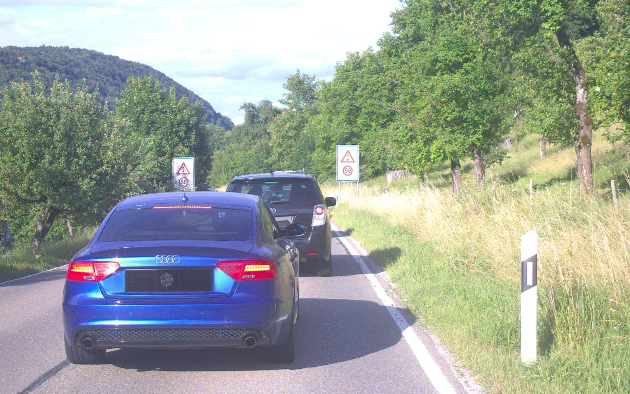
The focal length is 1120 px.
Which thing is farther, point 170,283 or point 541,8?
point 541,8

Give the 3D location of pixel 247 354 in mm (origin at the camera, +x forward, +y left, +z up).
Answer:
(8276, 483, -1176)

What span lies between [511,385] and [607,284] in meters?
1.92

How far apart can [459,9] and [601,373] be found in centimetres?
2951

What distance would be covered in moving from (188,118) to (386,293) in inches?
2237

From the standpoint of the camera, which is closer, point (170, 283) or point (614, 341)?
point (170, 283)

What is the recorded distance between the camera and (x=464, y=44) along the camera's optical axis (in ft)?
116

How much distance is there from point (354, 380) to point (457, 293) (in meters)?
4.69

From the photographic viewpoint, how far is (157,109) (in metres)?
70.6

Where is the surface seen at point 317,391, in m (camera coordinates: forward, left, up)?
(8.03, -0.03, -1.41)

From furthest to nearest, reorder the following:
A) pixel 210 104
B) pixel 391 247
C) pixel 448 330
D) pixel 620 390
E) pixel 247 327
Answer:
pixel 210 104 → pixel 391 247 → pixel 448 330 → pixel 247 327 → pixel 620 390

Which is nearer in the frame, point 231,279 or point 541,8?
point 231,279

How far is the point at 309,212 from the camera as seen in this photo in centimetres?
1669

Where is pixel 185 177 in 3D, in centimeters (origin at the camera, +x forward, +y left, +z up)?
(6578, 745, 93)

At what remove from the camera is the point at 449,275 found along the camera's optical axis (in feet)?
52.6

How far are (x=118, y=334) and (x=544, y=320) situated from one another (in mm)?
4064

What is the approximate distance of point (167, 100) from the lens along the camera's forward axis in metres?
71.3

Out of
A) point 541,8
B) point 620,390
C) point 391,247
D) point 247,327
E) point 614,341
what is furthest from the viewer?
point 391,247

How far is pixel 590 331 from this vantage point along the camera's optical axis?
30.3ft

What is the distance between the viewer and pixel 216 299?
8050 mm

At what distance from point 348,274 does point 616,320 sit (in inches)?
345

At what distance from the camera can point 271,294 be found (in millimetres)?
8188

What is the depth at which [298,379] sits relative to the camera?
28.0 ft
